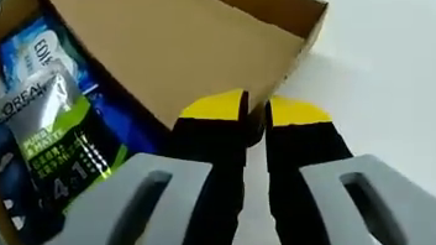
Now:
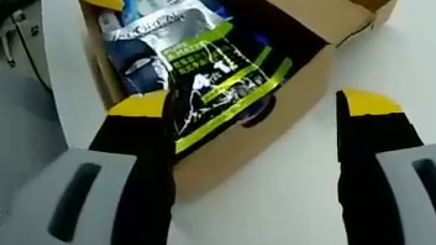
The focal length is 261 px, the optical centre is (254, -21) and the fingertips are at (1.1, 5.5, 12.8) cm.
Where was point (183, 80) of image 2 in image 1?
[45, 187]
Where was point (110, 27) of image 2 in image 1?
out of view
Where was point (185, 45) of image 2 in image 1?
[44, 135]
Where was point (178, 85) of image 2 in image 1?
[41, 193]
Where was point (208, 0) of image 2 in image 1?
[76, 57]
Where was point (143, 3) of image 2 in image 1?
[21, 62]
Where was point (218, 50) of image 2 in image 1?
[74, 142]
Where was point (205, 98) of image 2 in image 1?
[65, 212]
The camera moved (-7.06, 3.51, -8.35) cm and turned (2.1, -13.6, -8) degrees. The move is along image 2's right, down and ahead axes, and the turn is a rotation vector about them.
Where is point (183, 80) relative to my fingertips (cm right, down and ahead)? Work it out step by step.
Match in image 1: (45, 187)
Lens distortion: too large to triangulate
Estimated depth: about 18.9 cm
Right of the camera: about -5.6 cm
Down from the camera: about 8.0 cm
Offset = (right, down, depth) - fingertips = (-5.6, 8.0, 18.9) - (1.1, 5.5, 12.8) = (-6.7, 2.5, 6.1) cm
Between the fingers? no
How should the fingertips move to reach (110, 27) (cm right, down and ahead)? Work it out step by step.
Match in image 1: out of view, so can't triangulate
Estimated depth: about 29.7 cm
Right of the camera: about -18.6 cm
Down from the camera: about 6.3 cm
Offset = (right, down, depth) - fingertips = (-18.6, 6.3, 29.7) - (1.1, 5.5, 12.8) = (-19.7, 0.8, 16.9) cm
Between the fingers? no
